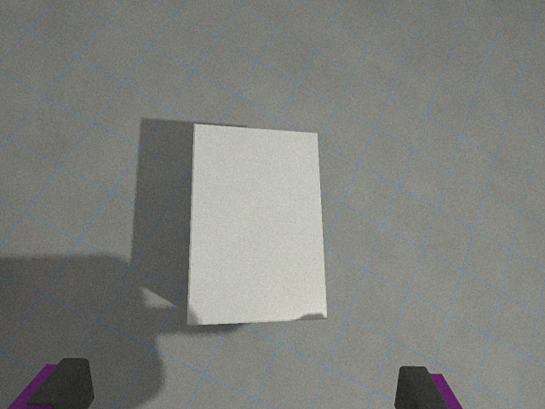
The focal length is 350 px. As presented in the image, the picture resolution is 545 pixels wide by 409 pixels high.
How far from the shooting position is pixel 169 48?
254mm

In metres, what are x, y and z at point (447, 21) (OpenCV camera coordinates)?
(0.160, -0.167, 0.318)

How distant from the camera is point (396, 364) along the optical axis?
0.774 feet

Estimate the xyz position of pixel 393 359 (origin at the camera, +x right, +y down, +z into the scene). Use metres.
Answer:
(0.083, 0.105, 0.236)

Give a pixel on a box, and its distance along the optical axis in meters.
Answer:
(255, 227), 0.164 meters

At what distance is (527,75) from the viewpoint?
1.063ft

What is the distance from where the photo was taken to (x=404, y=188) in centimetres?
26.9

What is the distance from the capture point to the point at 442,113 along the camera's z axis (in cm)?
29.3

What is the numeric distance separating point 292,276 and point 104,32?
0.219 m

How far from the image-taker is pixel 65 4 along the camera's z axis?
0.245 m

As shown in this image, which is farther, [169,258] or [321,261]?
[169,258]

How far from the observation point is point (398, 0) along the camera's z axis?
0.312m

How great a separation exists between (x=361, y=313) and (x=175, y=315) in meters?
0.124

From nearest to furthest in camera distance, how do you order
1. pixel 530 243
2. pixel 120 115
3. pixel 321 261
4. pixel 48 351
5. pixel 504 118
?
pixel 321 261 < pixel 48 351 < pixel 120 115 < pixel 530 243 < pixel 504 118

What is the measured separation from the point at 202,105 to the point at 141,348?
0.165 meters

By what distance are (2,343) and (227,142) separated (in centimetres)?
16.8

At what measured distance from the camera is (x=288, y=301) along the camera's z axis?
0.159 m

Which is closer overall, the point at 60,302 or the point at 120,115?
the point at 60,302
